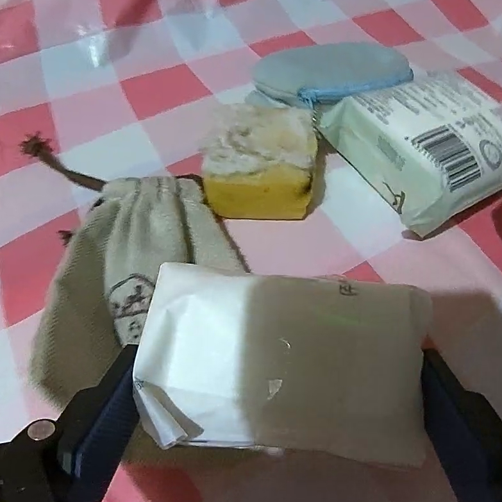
Looking at the yellow sponge, how wide is it? Round it.
0.05 meters
Next, the distance between the yellow sponge @ column 259, row 154 and the light blue oval pouch @ column 309, row 75. Round it.
0.07 meters
Between the white tissue pack @ column 241, row 359 and the yellow sponge, what's closest to the camera?
the white tissue pack
